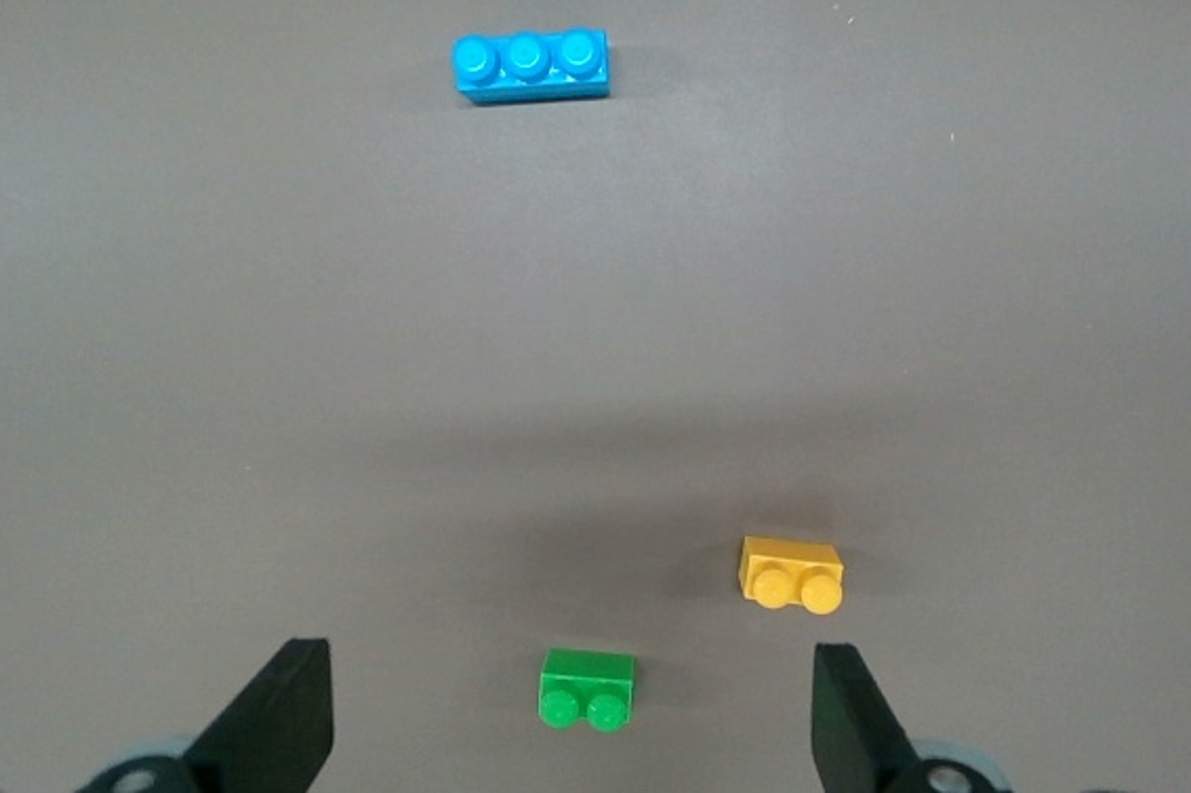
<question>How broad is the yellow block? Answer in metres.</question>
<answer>0.043 m</answer>
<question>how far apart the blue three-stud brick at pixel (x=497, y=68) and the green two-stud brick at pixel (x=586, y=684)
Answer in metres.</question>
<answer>Just about 0.403 m.</answer>
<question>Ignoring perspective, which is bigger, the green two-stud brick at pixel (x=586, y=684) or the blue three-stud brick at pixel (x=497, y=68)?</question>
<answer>The blue three-stud brick is larger.</answer>
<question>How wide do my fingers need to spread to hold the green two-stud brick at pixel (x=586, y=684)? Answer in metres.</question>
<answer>0.041 m</answer>
